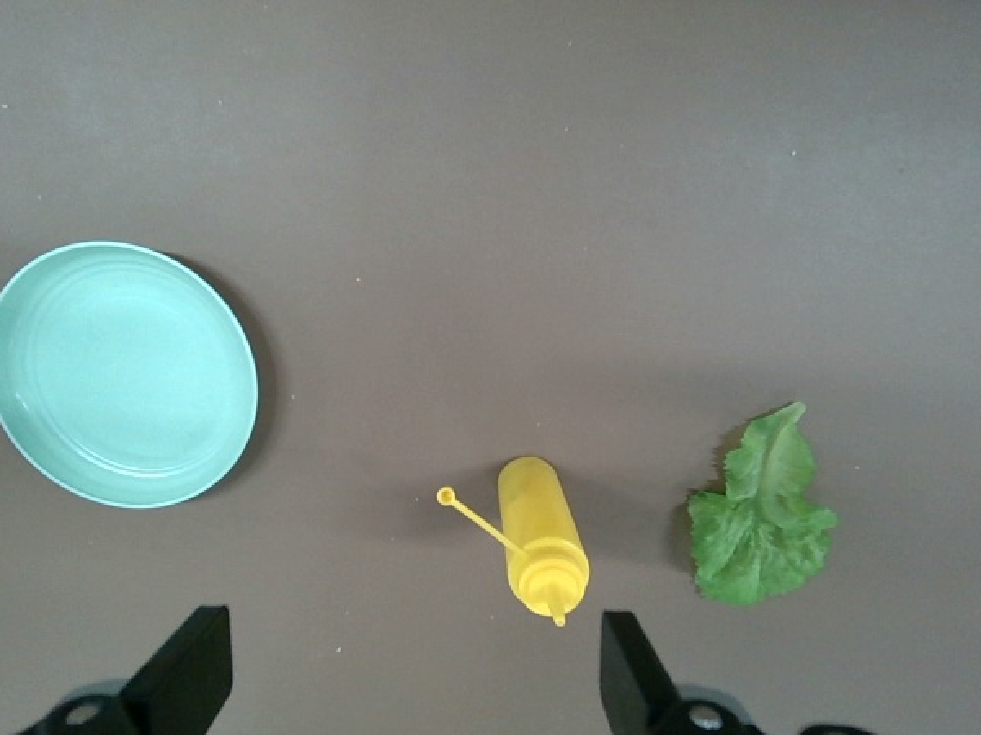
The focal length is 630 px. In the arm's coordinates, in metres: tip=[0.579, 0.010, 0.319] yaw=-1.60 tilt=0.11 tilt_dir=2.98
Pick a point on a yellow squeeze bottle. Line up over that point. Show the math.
Yellow squeeze bottle: pixel (547, 564)
Spot straight below the gripper: (450, 377)
Error right in the picture ~ 0.056 m
Error up in the picture ~ -0.077 m
Picture right, in the arm's axes = (cos(yaw), sin(yaw)) = (cos(-1.60), sin(-1.60)) = (-0.029, -1.000)
Picture up, in the arm's axes = (-sin(yaw), cos(yaw)) = (1.000, -0.029)
Move = error right * picture right + error up * picture up = 0.056 * (-0.029, -1.000) + (-0.077) * (1.000, -0.029) = (-0.079, -0.054) m
New position = tip + move = (0.579, 0.010) + (-0.079, -0.054) = (0.500, -0.044) m
Distance to move = sqrt((-0.079)**2 + (-0.054)**2) = 0.096 m
Lined up before the move (within 0.02 m)? 0.096 >= 0.02, so no
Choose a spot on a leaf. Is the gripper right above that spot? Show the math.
Leaf: pixel (758, 534)
Spot straight below the gripper: (450, 377)
Error right in the picture ~ 0.242 m
Error up in the picture ~ -0.129 m
Picture right, in the arm's axes = (cos(yaw), sin(yaw)) = (cos(-1.60), sin(-1.60)) = (-0.029, -1.000)
Picture up, in the arm's axes = (-sin(yaw), cos(yaw)) = (1.000, -0.029)
Move = error right * picture right + error up * picture up = 0.242 * (-0.029, -1.000) + (-0.129) * (1.000, -0.029) = (-0.136, -0.238) m
New position = tip + move = (0.579, 0.010) + (-0.136, -0.238) = (0.443, -0.228) m
Distance to move = sqrt((-0.136)**2 + (-0.238)**2) = 0.274 m
Lined up (within 0.02 m)? 0.274 >= 0.02, so no
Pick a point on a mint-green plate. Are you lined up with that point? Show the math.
Mint-green plate: pixel (119, 366)
Spot straight below the gripper: (450, 377)
Error right in the picture ~ -0.249 m
Error up in the picture ~ 0.013 m
Picture right, in the arm's axes = (cos(yaw), sin(yaw)) = (cos(-1.60), sin(-1.60)) = (-0.029, -1.000)
Picture up, in the arm's axes = (-sin(yaw), cos(yaw)) = (1.000, -0.029)
Move = error right * picture right + error up * picture up = -0.249 * (-0.029, -1.000) + 0.013 * (1.000, -0.029) = (0.020, 0.249) m
New position = tip + move = (0.579, 0.010) + (0.020, 0.249) = (0.599, 0.259) m
Distance to move = sqrt(0.020**2 + 0.249**2) = 0.250 m
Lined up (within 0.02 m)? 0.250 >= 0.02, so no
